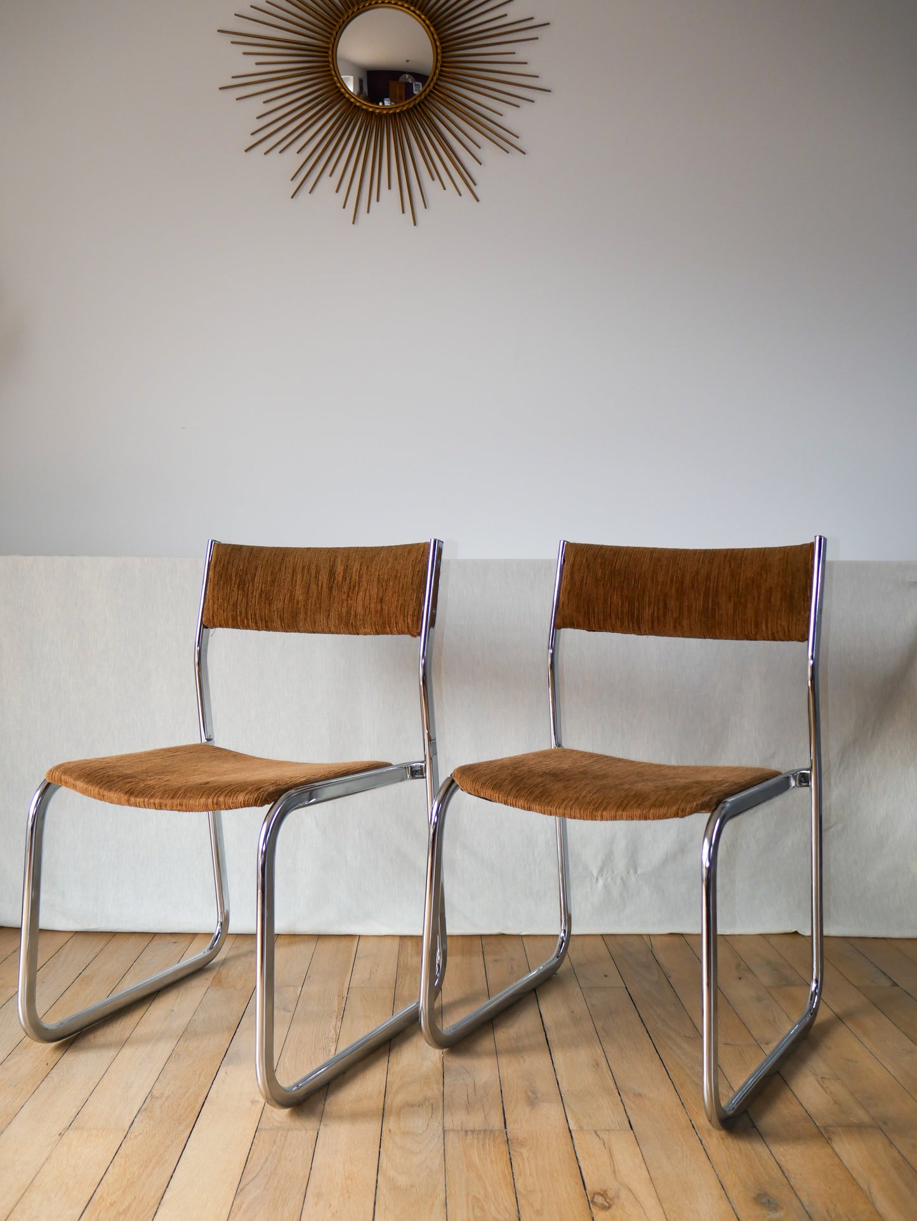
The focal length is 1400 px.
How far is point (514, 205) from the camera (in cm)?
307.6
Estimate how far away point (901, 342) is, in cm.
307.2
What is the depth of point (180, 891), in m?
2.604
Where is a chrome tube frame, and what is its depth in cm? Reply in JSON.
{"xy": [711, 886], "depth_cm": 185.8}
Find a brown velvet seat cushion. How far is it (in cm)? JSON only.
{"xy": [193, 778], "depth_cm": 206.0}
